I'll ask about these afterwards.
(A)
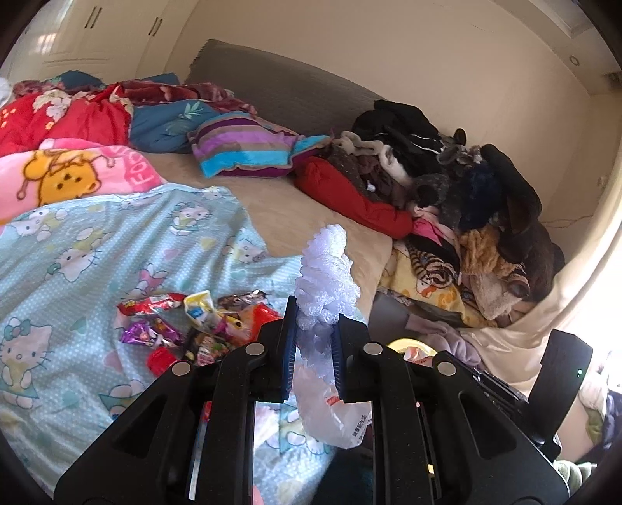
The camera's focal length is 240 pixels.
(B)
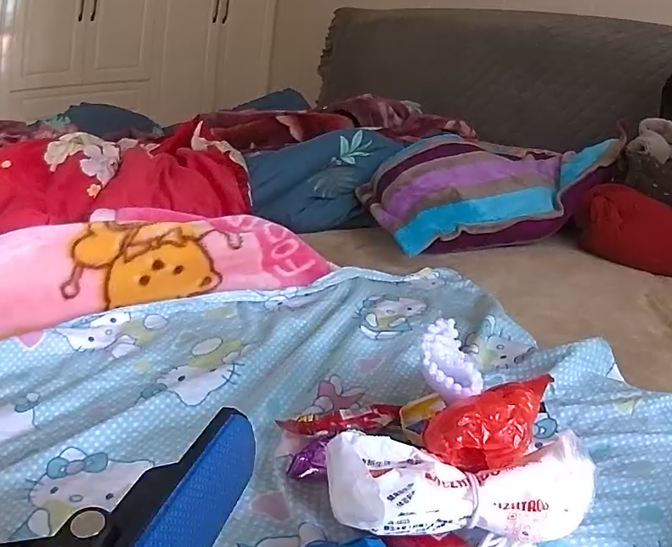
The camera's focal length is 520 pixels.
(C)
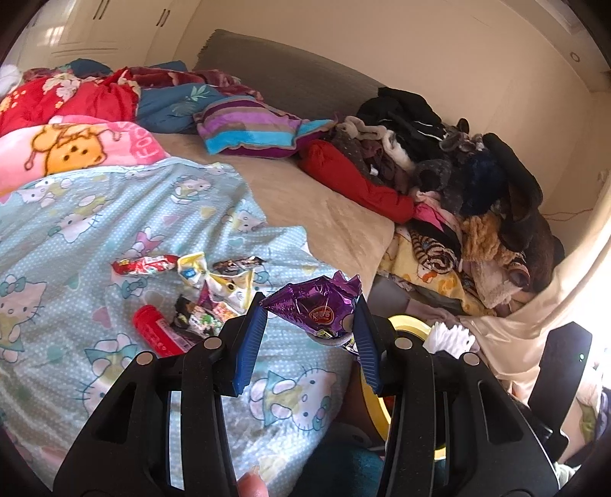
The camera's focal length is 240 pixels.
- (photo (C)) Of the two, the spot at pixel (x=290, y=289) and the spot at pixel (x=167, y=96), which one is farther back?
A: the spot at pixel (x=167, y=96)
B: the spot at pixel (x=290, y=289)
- A
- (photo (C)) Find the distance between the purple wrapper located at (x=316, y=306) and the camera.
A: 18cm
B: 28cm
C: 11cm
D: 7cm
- C
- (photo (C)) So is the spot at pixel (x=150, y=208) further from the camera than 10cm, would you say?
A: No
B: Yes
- B
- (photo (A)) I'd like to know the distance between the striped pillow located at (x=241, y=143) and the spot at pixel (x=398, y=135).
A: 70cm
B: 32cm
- A
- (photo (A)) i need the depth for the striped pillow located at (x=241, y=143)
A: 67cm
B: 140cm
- A
